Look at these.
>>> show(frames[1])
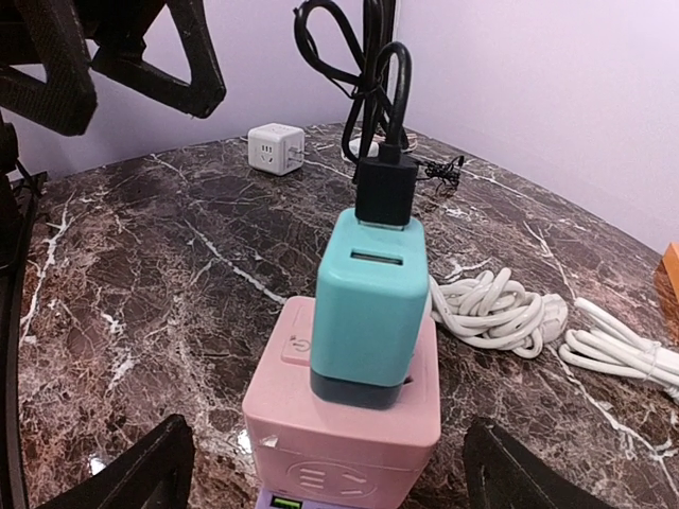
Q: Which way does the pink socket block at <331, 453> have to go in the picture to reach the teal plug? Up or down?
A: up
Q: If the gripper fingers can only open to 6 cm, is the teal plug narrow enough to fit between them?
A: yes
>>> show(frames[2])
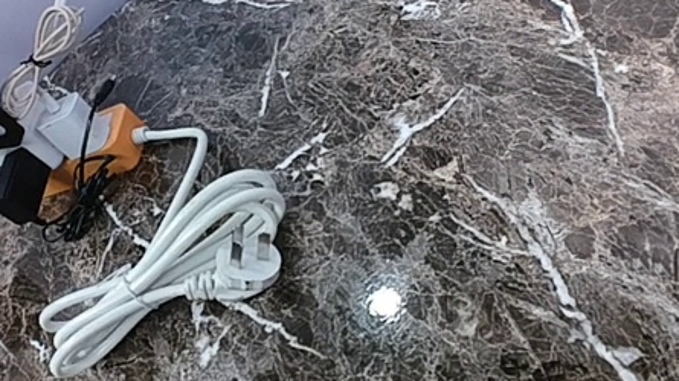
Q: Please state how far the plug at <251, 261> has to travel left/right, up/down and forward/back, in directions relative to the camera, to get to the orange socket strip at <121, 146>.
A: 10.7 cm to the left, 6.7 cm up, 11.5 cm forward
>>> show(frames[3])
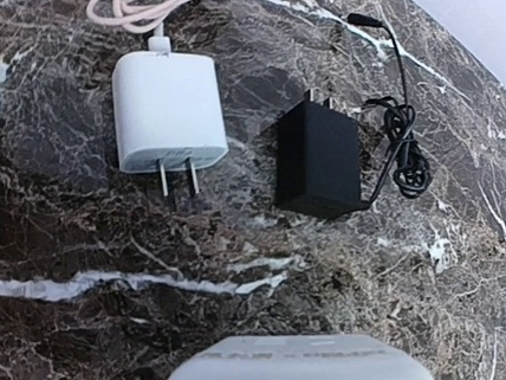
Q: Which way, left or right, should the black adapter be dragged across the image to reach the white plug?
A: left
